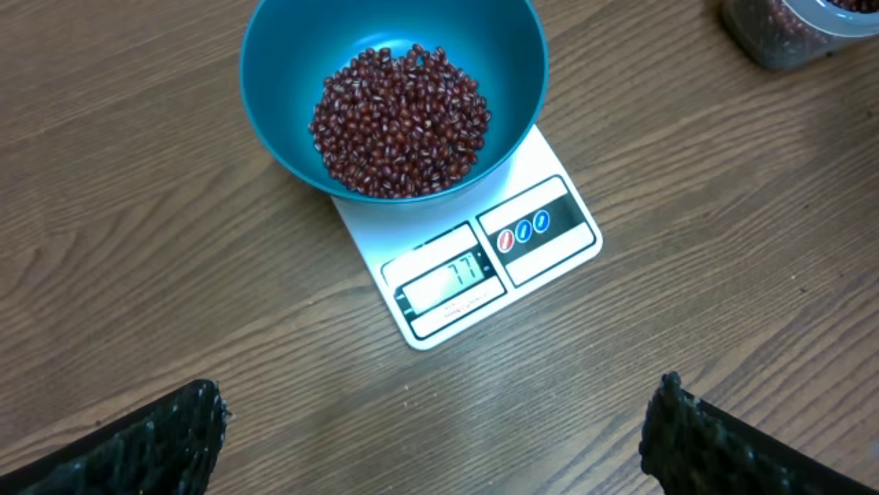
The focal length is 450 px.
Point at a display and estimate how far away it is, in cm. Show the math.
Position in the image: (456, 275)
Edges: (410, 301), (479, 264)
Size in the image = √((479 - 410)² + (301 - 264)²) = 78 px
Real size ≈ 5.2 cm
Depth = focal length × real size / size in the image = 450 × 5.2 / 78 = 30.0 cm
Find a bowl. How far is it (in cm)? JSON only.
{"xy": [306, 36], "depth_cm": 28.3}
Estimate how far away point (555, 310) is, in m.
0.31
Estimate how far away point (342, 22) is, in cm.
29.8
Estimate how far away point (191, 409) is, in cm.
8.4
